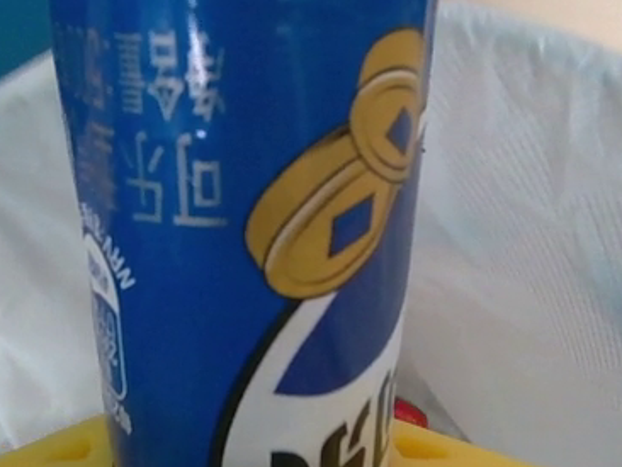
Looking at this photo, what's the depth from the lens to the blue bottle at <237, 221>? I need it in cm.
About 4.8 centimetres from the camera.
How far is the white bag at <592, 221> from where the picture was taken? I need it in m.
Roughly 0.197 metres.
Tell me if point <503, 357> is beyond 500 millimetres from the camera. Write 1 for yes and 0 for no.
0
